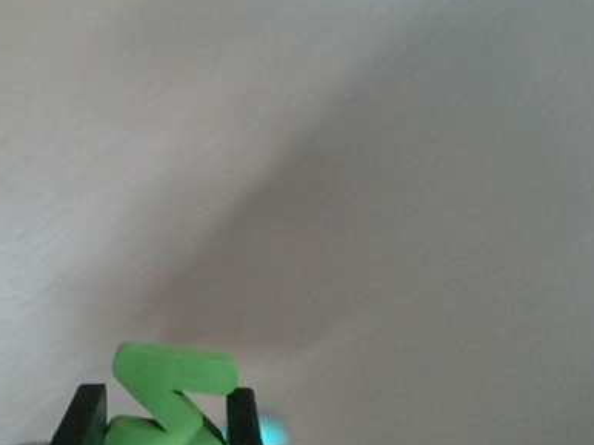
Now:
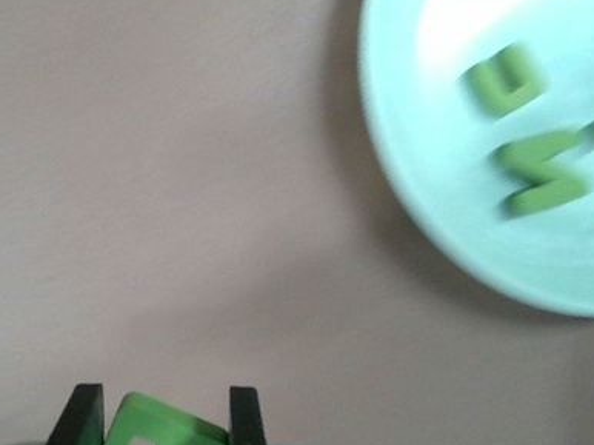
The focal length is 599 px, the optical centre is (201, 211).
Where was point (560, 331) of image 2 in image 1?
out of view
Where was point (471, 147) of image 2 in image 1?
out of view
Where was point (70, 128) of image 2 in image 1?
out of view
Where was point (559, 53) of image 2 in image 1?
out of view
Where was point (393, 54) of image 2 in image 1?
out of view
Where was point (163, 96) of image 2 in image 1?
out of view
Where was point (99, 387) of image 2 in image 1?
on the gripper
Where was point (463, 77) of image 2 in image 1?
out of view
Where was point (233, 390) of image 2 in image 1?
on the gripper
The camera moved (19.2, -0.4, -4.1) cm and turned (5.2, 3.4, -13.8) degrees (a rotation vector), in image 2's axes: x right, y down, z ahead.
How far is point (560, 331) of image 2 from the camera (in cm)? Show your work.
Match in image 1: out of view, so can't triangulate
Depth by eye ~ 24.8 cm
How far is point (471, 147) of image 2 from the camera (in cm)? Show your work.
Match in image 1: out of view, so can't triangulate
Depth by eye ~ 23.9 cm
